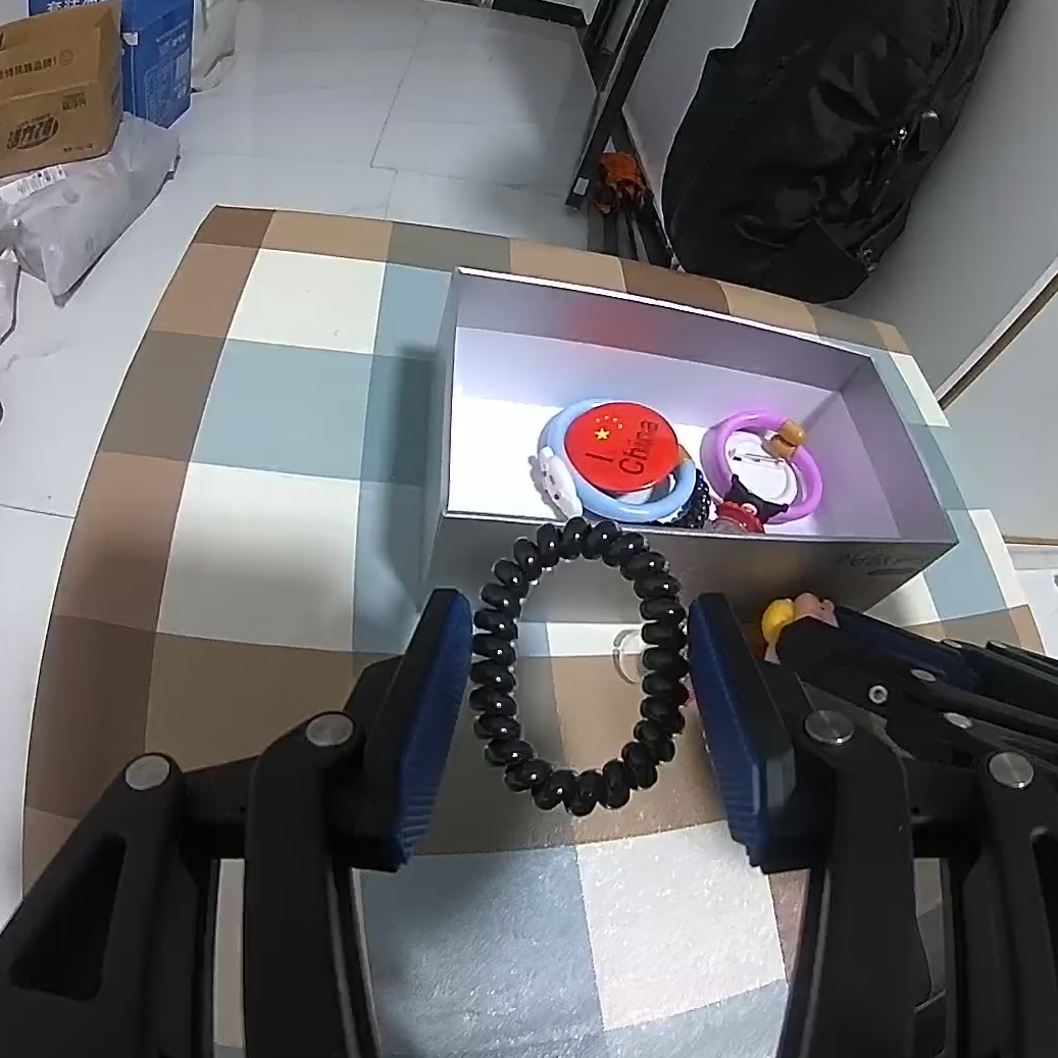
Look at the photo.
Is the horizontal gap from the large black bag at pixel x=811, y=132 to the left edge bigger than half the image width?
yes
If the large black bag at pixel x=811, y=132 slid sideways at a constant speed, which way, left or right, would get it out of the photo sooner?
right
